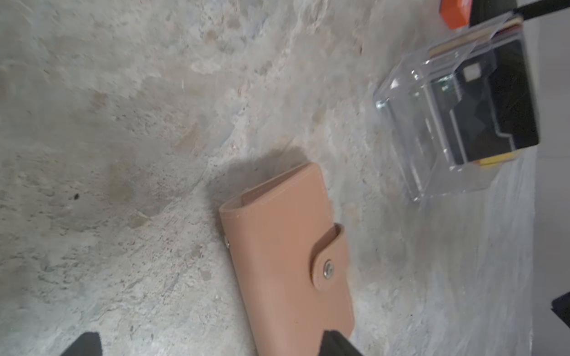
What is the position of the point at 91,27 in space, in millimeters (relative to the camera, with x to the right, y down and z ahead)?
(-76, -56, 105)

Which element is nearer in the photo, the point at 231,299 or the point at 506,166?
the point at 231,299

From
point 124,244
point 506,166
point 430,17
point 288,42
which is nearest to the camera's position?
point 124,244

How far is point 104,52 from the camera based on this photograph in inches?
4.28

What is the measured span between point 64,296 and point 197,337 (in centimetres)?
6.7

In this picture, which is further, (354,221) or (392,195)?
(392,195)

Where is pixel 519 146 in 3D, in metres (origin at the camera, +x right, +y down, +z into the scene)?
(0.179, -0.024, 0.294)

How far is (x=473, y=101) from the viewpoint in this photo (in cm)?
28.0

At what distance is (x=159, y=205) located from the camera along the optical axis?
5.05 inches

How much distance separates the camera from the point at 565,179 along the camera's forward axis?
26.78 inches

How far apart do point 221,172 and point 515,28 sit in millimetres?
229

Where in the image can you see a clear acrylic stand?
(417, 127)

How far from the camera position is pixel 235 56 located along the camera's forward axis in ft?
0.519

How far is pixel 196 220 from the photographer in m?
0.143

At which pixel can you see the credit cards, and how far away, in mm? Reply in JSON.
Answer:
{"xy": [497, 108], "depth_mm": 281}

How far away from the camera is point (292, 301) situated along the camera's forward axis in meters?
0.163

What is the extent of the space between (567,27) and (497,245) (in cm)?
47.9

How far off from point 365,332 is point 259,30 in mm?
219

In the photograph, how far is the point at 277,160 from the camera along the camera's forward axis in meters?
0.183
